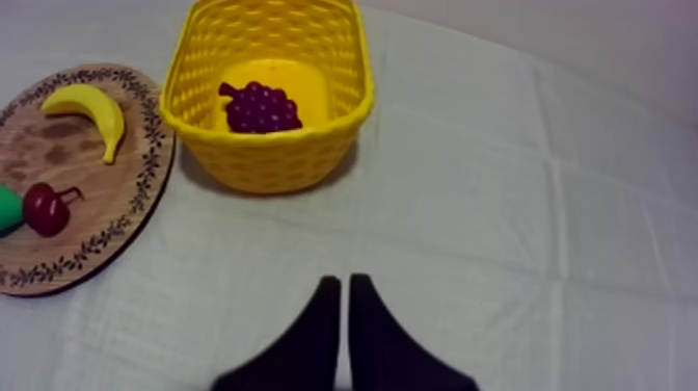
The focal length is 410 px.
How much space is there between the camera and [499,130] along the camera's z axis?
0.478 meters

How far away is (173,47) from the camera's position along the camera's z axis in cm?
47.1

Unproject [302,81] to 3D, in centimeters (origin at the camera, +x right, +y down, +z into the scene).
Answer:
(-6.7, -13.7, 46.1)

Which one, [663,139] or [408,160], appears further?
[663,139]

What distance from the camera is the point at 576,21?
518 mm

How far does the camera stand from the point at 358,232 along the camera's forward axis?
0.378 meters

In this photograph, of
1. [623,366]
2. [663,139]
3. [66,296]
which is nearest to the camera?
[66,296]

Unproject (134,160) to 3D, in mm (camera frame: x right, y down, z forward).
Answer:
(-232, -38, 370)

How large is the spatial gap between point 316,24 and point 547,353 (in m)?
0.427

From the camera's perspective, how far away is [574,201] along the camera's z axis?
443 millimetres

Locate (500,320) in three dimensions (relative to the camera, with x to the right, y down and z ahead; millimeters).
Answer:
(132, 116, 352)

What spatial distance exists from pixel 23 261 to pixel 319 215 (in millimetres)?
307

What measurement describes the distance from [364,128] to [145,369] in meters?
0.329

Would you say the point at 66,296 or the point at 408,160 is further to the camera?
the point at 408,160

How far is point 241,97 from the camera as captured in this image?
1.322ft

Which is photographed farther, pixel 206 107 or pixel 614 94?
pixel 614 94

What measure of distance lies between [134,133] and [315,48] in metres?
0.229

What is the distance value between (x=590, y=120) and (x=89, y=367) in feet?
2.250

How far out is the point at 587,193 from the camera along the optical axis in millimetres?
453

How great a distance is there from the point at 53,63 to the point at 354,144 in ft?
1.476

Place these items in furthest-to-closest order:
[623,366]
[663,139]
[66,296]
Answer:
[663,139] > [623,366] > [66,296]

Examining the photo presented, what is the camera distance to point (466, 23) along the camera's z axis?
0.562 meters

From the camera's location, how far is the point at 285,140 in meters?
0.291
